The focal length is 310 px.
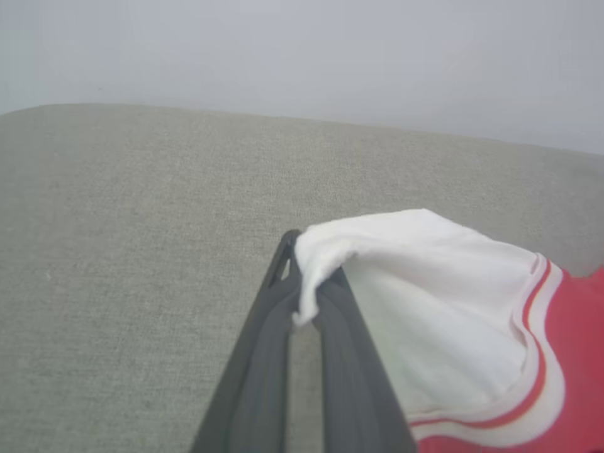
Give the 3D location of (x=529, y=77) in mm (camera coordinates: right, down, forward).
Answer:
(416, -273, 522)

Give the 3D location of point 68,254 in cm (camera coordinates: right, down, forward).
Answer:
(-15.9, 1.9, 21.6)

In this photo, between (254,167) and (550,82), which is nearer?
(254,167)

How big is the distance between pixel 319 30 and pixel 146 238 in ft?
1.403

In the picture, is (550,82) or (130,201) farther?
(550,82)

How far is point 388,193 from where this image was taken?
288mm

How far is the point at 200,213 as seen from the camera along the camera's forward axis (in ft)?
0.824

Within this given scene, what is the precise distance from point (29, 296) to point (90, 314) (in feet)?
0.142

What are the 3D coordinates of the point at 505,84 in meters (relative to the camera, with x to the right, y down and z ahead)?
(0.374, -0.262, 0.532)

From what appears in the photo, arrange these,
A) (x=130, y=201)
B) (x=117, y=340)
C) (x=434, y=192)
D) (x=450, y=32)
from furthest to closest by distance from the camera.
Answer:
1. (x=450, y=32)
2. (x=434, y=192)
3. (x=130, y=201)
4. (x=117, y=340)

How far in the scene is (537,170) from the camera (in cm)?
35.6

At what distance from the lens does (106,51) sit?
0.505m

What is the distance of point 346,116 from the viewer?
577mm

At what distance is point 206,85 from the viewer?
542 mm

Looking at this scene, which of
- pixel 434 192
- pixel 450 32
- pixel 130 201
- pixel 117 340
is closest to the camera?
pixel 117 340

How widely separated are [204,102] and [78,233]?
0.407 m

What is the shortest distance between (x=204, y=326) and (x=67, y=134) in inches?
10.83

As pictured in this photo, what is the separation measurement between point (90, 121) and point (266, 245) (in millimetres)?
271

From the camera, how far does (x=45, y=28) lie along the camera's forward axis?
48.0 centimetres

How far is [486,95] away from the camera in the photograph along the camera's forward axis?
21.54 inches

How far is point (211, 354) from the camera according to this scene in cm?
17.9

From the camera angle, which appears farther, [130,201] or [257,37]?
[257,37]

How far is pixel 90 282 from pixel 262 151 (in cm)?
19.2
